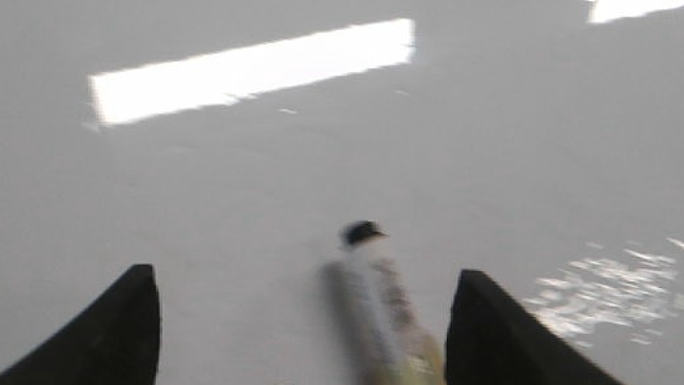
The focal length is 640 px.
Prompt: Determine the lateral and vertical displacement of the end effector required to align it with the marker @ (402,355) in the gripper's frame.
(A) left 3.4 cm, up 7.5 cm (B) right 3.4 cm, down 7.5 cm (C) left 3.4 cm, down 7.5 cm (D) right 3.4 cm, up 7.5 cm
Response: (B) right 3.4 cm, down 7.5 cm

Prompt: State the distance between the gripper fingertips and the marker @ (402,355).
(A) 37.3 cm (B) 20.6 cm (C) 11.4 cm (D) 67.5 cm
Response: (C) 11.4 cm

